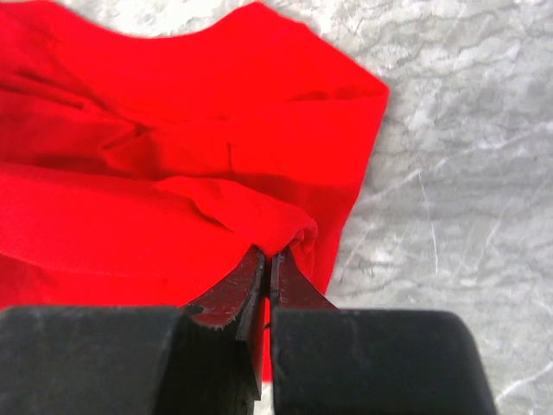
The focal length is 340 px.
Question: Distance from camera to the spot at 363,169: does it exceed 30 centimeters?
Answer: No.

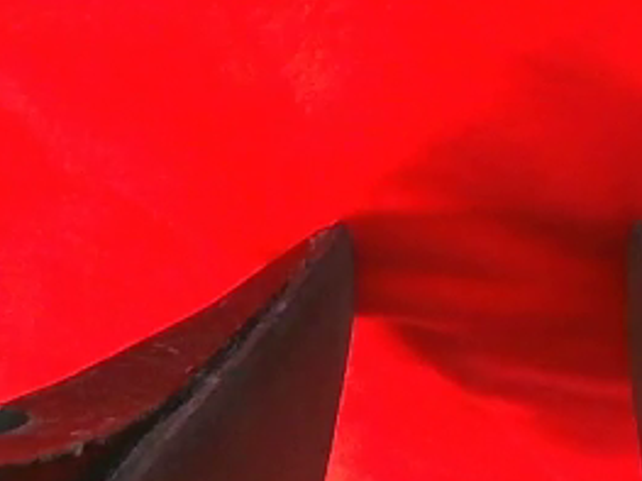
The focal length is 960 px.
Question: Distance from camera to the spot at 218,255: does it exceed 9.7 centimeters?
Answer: Yes.

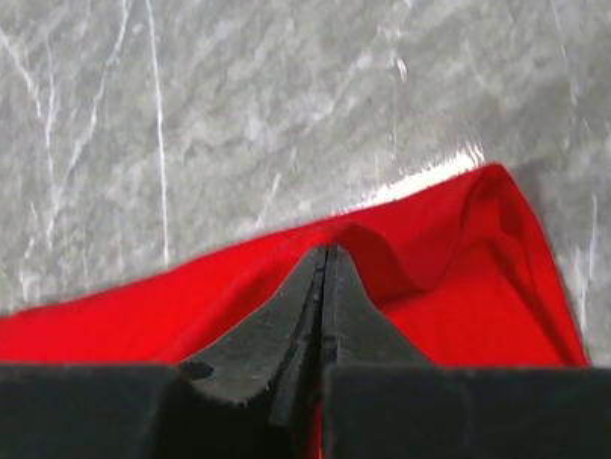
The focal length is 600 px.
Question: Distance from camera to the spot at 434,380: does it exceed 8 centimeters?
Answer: No.

